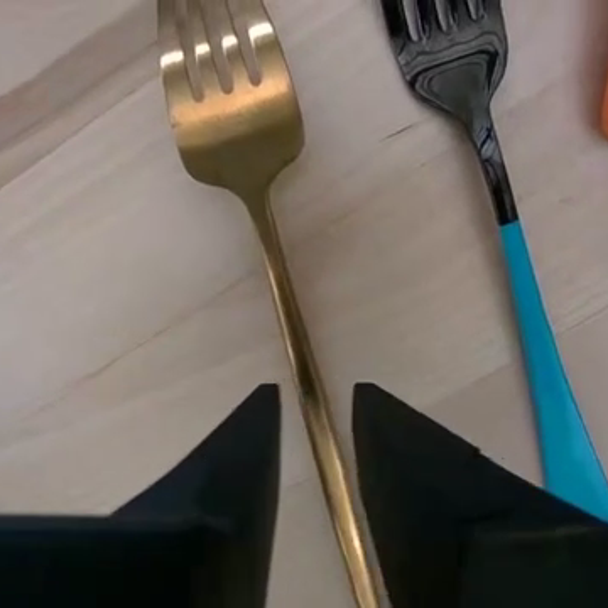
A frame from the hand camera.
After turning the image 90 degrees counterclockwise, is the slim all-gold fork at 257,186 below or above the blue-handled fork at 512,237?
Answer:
below
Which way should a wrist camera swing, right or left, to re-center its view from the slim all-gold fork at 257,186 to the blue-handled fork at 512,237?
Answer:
right
